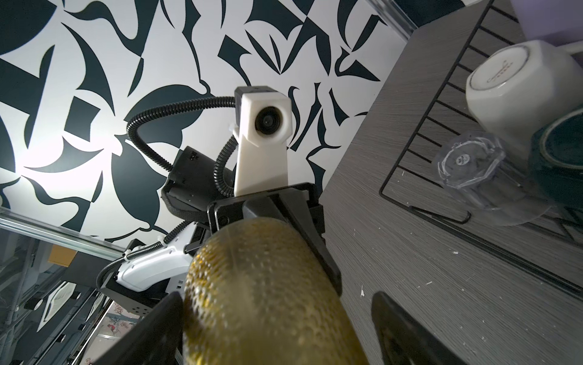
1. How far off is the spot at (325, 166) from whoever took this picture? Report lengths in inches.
About 27.5 inches from the camera.
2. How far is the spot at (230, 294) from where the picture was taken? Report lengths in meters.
0.074 meters from the camera.
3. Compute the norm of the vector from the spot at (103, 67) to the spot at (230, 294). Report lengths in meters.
approx 0.680 meters
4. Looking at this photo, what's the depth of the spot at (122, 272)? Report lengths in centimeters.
About 35.9 centimeters from the camera.
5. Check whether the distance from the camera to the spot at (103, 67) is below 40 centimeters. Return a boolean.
false
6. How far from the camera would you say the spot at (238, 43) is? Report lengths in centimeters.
The depth is 54.4 centimeters.
